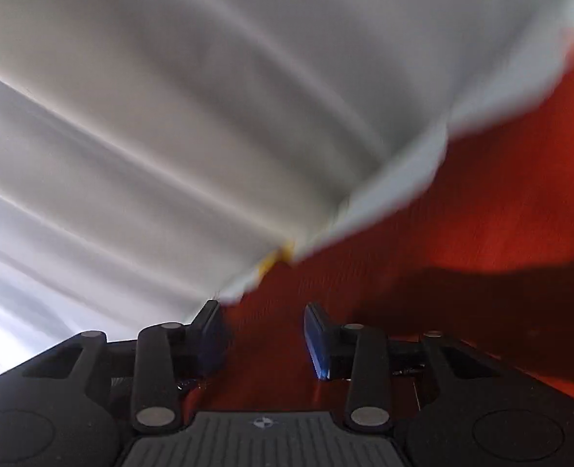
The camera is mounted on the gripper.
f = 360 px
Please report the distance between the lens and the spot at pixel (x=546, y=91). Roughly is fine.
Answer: 15 centimeters
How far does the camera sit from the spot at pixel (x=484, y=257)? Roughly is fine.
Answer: 15 centimeters
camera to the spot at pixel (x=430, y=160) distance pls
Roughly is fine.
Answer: 23 centimeters
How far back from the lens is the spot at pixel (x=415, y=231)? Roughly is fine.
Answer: 21 centimeters
